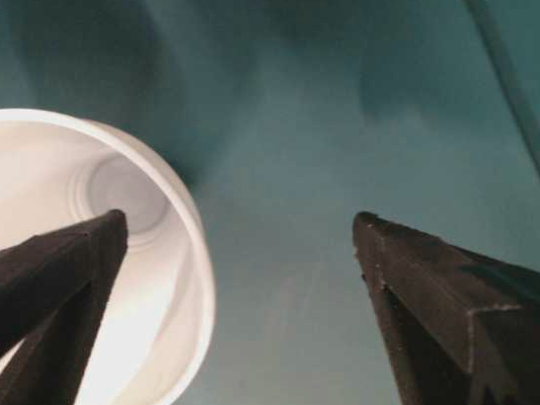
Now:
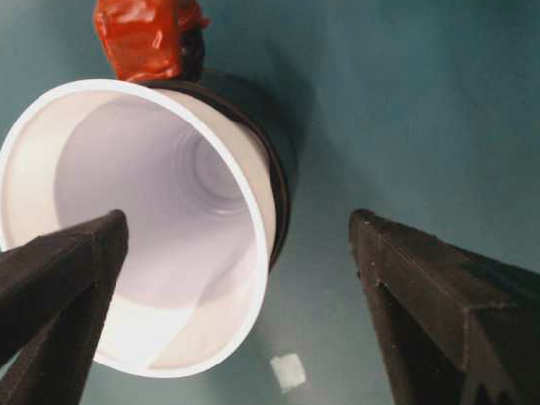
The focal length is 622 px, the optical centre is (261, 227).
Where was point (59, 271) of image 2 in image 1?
on the gripper
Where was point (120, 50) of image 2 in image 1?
out of view
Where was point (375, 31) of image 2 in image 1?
out of view
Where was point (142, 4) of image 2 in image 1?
out of view
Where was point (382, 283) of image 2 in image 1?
on the gripper
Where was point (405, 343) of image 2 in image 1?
on the gripper
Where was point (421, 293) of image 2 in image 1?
on the gripper
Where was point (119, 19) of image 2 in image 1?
out of view
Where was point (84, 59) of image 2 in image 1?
out of view
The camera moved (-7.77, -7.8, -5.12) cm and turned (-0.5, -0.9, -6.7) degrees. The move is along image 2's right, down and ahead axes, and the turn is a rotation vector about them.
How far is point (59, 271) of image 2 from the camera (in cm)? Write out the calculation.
Same point in image 1: it moves with the camera, so can't triangulate
Depth by eye ≈ 8.7 cm
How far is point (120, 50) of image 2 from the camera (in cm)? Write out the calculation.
Same point in image 1: out of view, so can't triangulate
Depth by eye ≈ 16.9 cm
